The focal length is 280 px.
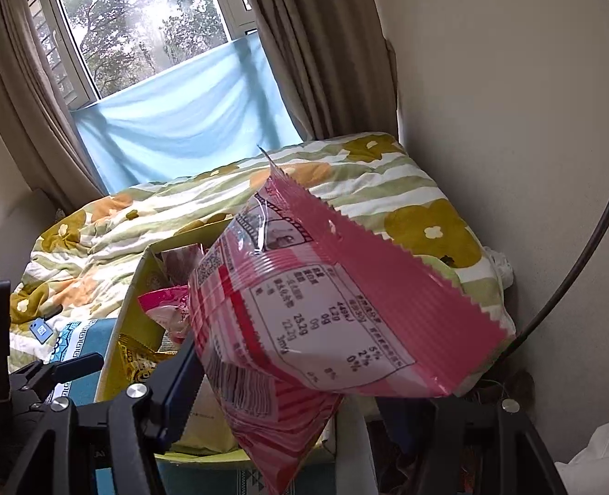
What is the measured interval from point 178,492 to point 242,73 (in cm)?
153.2

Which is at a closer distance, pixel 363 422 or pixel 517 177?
pixel 363 422

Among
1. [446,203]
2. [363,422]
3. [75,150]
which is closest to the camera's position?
[363,422]

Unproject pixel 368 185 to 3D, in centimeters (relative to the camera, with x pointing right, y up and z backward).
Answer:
(20.3, 19.5, -86.5)

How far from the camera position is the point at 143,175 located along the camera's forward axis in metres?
1.42

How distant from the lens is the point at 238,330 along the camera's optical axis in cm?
7.3

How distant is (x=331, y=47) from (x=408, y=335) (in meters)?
1.34

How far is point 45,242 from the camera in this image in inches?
36.59

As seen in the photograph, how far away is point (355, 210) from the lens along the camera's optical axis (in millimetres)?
794

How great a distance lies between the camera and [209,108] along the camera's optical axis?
4.200ft

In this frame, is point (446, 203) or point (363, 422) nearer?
point (363, 422)

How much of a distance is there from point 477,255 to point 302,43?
104.9 cm

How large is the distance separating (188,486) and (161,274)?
0.29 meters

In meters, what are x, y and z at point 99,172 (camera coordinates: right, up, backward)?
(-1.224, 0.474, -1.340)

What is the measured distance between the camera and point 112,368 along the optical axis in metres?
0.22

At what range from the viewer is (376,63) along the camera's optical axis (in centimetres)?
105.7

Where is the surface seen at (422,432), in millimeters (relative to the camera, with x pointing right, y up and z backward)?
(35, -52, -63)

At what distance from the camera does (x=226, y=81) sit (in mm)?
1211

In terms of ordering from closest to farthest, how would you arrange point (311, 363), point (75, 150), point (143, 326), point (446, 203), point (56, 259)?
1. point (311, 363)
2. point (143, 326)
3. point (446, 203)
4. point (56, 259)
5. point (75, 150)

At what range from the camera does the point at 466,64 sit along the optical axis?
0.55 metres

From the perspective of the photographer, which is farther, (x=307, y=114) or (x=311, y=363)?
(x=307, y=114)

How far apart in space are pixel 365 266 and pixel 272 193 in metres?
0.05

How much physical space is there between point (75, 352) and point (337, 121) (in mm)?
1353
